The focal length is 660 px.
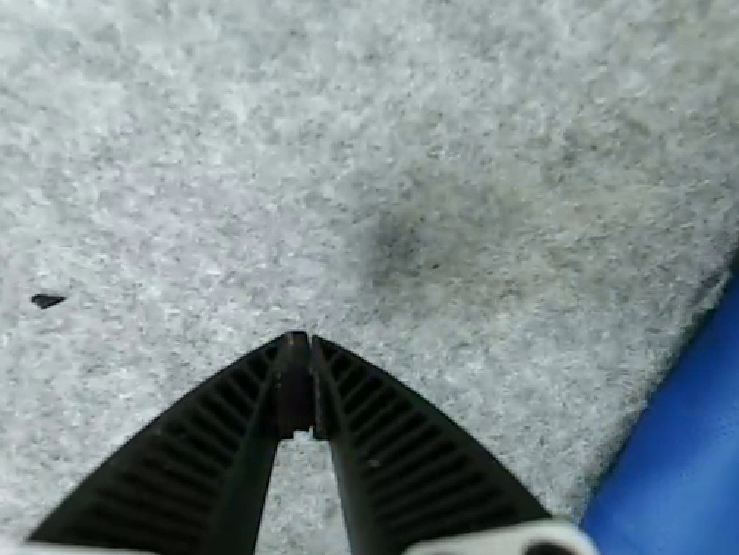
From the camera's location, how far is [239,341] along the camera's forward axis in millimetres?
180

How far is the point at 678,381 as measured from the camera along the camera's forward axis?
0.196 meters

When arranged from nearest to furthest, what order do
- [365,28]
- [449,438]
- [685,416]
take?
[449,438], [365,28], [685,416]

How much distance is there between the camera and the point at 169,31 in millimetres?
139

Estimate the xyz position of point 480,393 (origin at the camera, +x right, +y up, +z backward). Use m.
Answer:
(0.032, -0.033, -0.195)

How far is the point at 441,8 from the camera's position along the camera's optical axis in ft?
0.464

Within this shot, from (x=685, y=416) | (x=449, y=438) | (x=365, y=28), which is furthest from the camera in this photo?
(x=685, y=416)

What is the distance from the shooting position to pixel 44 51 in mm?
139

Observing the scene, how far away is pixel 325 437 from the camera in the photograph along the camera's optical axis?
12.0 cm

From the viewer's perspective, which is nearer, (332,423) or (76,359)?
(332,423)

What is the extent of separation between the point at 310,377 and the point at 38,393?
10.1 centimetres

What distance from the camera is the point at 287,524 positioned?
205 millimetres

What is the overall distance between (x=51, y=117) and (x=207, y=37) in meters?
0.041

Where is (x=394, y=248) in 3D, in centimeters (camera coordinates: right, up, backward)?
(0.6, 0.8, -17.1)

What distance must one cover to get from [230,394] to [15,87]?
87 mm

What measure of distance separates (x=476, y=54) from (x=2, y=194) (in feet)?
0.378

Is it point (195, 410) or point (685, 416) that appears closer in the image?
point (195, 410)

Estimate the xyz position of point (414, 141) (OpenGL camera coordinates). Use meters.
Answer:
(0.011, 0.032, -0.157)

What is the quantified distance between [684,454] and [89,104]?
184 millimetres

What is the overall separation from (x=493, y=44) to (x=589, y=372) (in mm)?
99

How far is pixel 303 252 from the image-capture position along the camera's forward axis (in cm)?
16.9

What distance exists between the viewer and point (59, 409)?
18.6 cm
